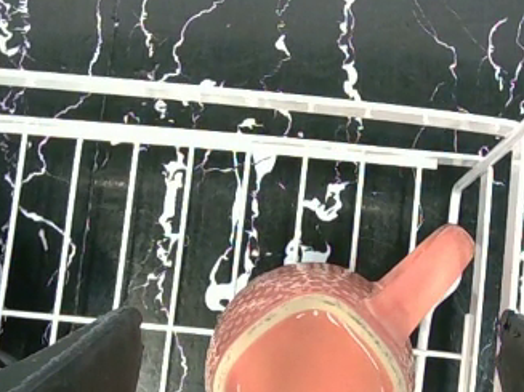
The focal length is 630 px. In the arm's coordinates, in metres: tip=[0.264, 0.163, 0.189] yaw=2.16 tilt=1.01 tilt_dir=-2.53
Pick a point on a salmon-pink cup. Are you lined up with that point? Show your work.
Salmon-pink cup: at (313, 373)
Going straight down, the gripper lands at: (319, 331)
Error right in the image ≈ -0.002 m
Error up in the image ≈ -0.012 m
Image right, in the arm's axes = (cos(yaw), sin(yaw)) = (cos(2.16), sin(2.16)) = (-0.556, 0.831)
Image up, in the arm's axes = (-sin(yaw), cos(yaw)) = (-0.831, -0.556)
Move = error right × image right + error up × image up = -0.002 × (-0.556, 0.831) + (-0.012) × (-0.831, -0.556) = (0.011, 0.005) m
Goal = tip + move = (0.264, 0.163) + (0.011, 0.005) = (0.275, 0.168) m
Distance to move = √(0.011² + 0.005²) = 0.012 m
Lined up (within 0.02 m)? 0.012 < 0.02, so yes
